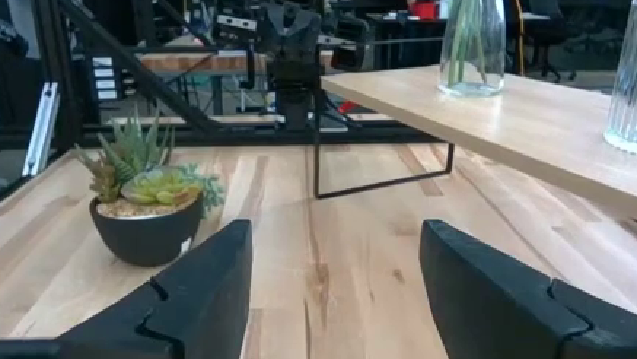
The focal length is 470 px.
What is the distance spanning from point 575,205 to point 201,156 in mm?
497

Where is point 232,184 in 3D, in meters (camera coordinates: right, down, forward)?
(-0.111, 0.006, 0.611)

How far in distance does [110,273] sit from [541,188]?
0.50 m

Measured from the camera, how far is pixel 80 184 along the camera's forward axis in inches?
23.93

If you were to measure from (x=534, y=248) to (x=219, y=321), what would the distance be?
45.0cm

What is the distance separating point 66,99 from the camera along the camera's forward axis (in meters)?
0.70

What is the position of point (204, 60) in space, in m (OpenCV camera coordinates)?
(-0.396, -0.414, 1.624)

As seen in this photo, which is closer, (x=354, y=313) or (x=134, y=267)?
(x=354, y=313)

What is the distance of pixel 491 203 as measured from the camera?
558mm

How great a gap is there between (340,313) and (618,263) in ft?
0.87

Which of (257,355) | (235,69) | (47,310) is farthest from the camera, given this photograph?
(235,69)

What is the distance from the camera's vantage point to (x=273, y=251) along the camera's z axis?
0.46 meters

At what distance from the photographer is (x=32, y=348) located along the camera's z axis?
0.04m

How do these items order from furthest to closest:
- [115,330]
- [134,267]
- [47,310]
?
[134,267], [47,310], [115,330]

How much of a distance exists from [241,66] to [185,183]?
128.3cm

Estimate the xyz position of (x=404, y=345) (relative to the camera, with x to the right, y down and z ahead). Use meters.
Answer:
(0.061, 0.118, 0.345)

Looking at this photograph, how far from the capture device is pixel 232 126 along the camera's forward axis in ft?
2.54

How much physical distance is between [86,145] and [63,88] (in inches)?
3.73

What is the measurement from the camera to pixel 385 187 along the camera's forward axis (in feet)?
1.98

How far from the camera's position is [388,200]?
1.858ft

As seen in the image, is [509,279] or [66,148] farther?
[66,148]

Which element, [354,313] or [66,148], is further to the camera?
[66,148]

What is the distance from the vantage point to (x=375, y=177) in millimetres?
632
